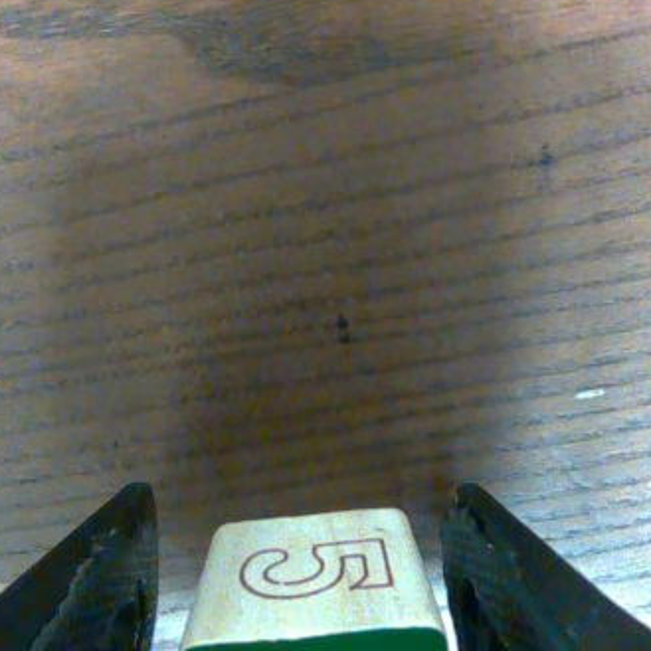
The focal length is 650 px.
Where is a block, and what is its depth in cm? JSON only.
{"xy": [313, 578], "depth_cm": 8.0}
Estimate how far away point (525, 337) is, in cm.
9.6
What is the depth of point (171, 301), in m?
0.096
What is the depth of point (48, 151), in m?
0.094
